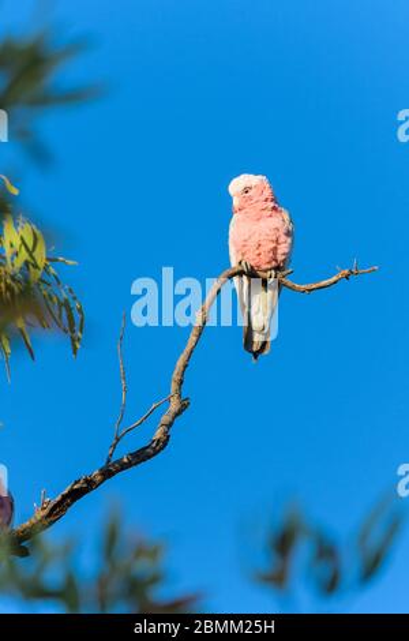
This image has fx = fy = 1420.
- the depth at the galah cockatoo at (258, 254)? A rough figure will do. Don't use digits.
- Two hundred fifty-eight centimetres.
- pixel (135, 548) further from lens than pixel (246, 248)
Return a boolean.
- False
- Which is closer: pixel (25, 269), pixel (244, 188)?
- Pixel (25, 269).
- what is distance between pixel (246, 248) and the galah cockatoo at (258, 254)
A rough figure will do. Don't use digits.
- Three centimetres.
